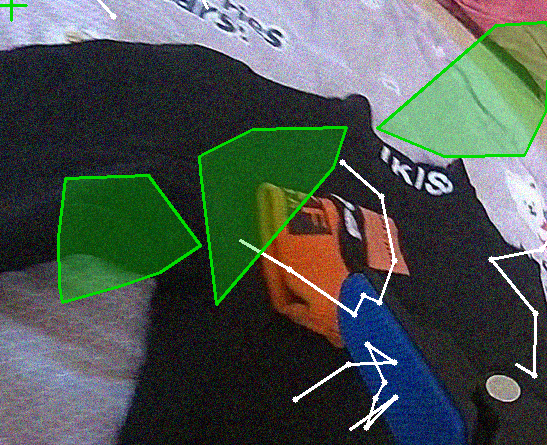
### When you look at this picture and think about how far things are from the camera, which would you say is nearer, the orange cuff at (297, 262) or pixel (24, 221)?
pixel (24, 221)

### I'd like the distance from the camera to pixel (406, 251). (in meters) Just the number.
0.361

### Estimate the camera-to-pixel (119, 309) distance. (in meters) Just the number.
0.200

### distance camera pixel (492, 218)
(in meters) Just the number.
0.510

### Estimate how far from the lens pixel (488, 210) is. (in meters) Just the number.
0.515

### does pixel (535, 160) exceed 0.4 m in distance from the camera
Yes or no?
Yes.

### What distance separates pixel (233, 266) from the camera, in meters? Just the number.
0.237

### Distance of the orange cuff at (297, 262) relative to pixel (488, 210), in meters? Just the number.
0.322

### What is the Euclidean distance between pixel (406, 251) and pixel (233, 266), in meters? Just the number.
0.166

